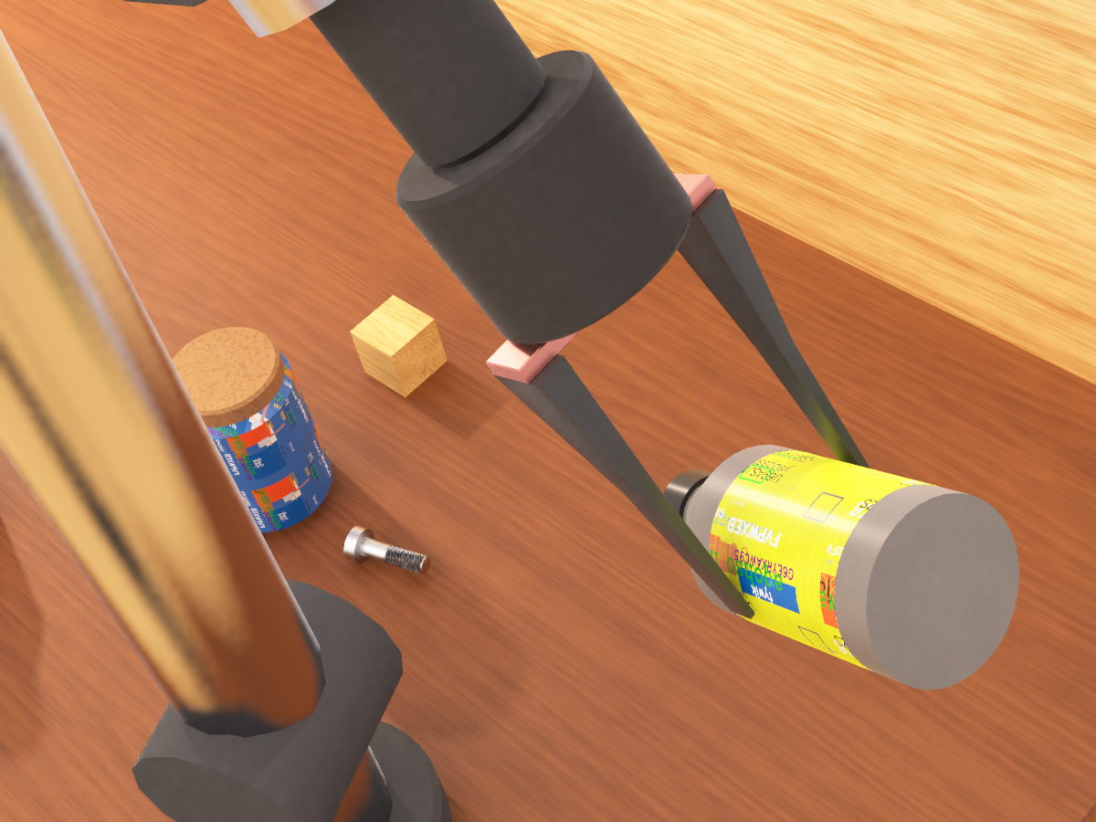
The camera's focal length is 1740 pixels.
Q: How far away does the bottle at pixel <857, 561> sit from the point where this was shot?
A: About 519 mm
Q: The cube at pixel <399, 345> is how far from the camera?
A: About 1148 mm
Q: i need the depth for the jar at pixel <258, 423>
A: About 1040 mm
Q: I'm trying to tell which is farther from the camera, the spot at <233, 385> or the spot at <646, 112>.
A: The spot at <646, 112>
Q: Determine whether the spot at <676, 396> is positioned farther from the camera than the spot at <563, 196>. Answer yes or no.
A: Yes
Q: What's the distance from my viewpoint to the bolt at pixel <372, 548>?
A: About 1071 mm
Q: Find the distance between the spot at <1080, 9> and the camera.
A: About 1142 mm
